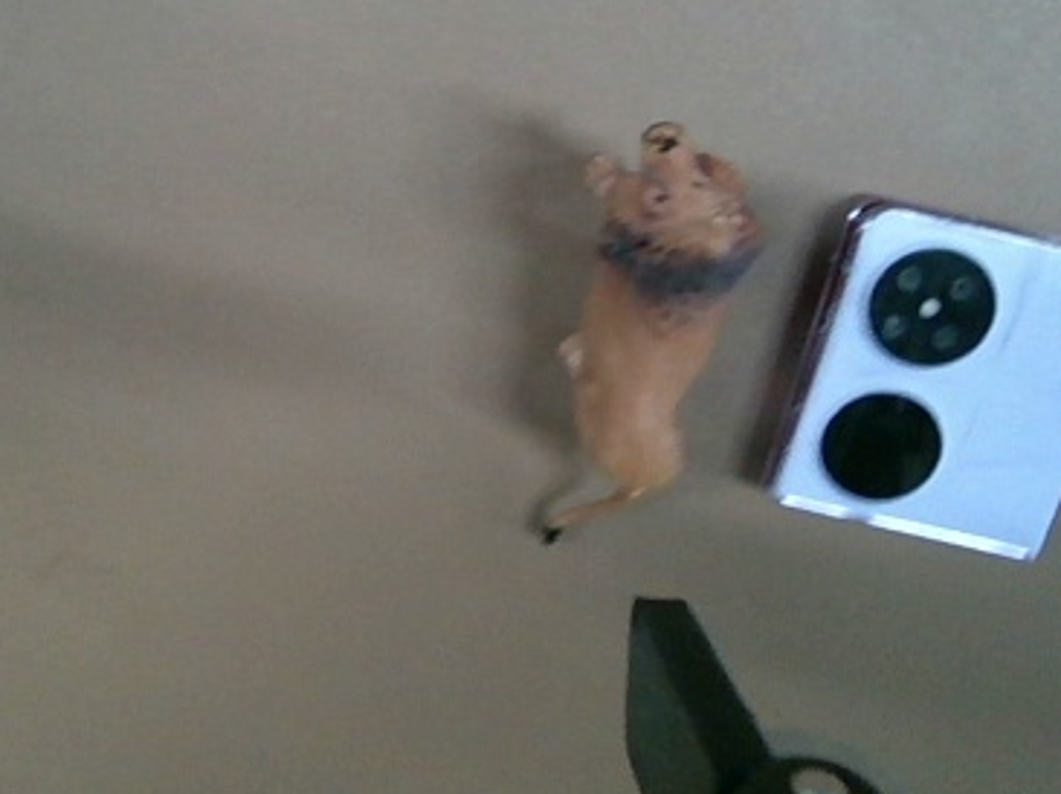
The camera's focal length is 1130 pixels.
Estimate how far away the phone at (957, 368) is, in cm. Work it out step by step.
Real size ≈ 8.4 cm
Edges: (907, 531), (1002, 226)
Size in pixels = √((1002 − 907)² + (531 − 226)²) = 319 px
Distance = focal length × real size ÷ size in pixels = 1130 × 8.4 ÷ 319 = 29.8 cm
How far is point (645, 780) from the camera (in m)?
0.14
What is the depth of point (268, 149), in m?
0.30
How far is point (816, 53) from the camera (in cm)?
28.7
